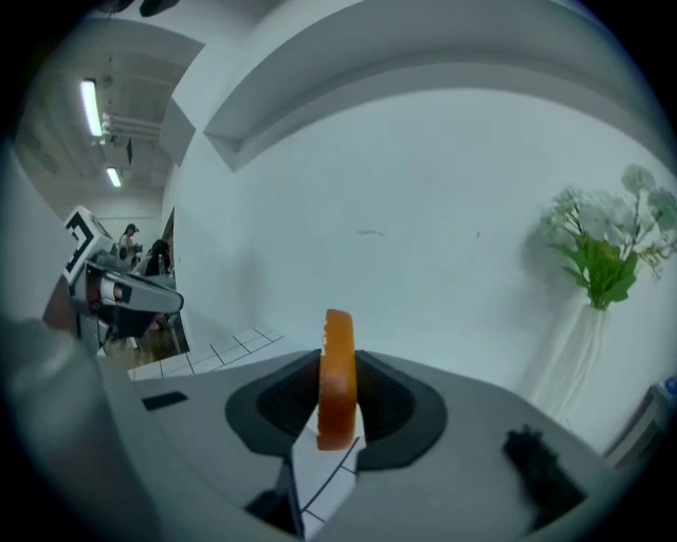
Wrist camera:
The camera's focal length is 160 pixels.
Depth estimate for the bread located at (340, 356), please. It's 0.099m away.
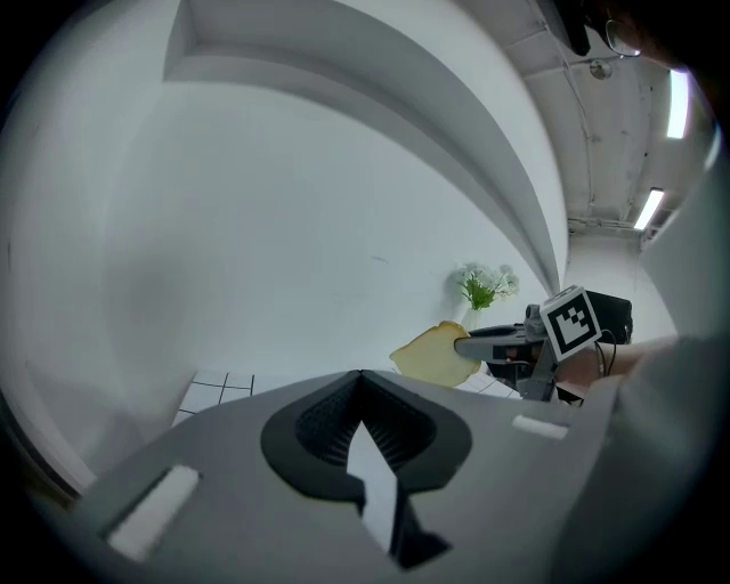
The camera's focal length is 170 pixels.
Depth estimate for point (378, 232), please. It's 0.360m away.
